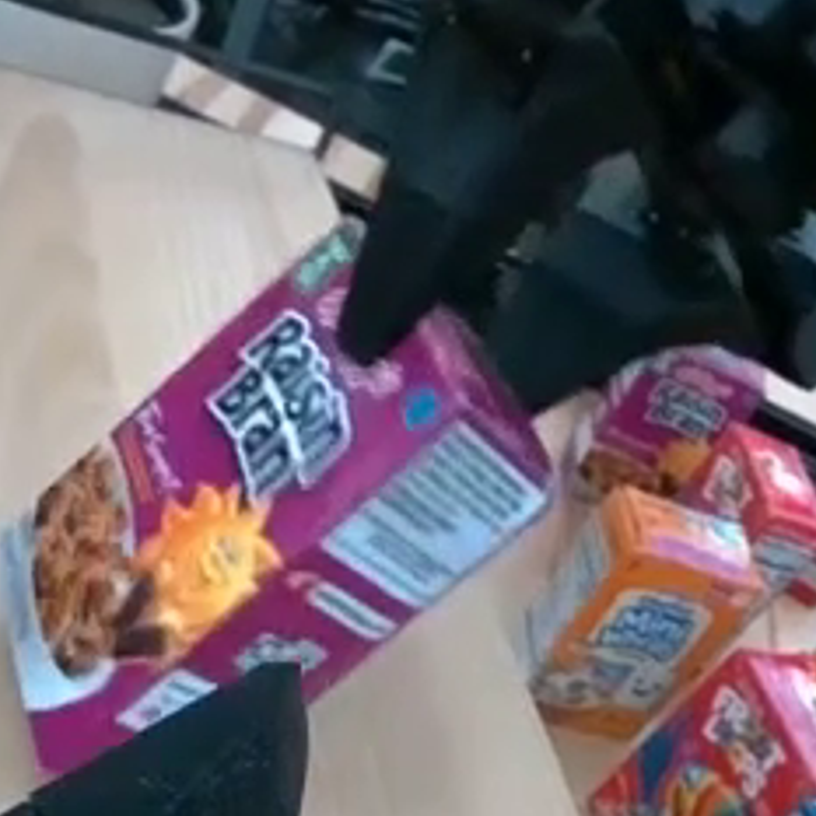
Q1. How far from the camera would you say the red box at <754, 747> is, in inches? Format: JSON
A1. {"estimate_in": 18.3}

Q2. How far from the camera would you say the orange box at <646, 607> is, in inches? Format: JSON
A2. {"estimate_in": 20.0}

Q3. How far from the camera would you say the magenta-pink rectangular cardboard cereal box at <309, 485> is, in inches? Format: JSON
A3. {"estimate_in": 9.0}

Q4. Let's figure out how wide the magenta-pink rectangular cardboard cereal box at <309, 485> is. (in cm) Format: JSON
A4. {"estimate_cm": 7.9}

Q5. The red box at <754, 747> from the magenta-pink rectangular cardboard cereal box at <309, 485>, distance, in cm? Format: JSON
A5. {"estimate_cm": 29.6}

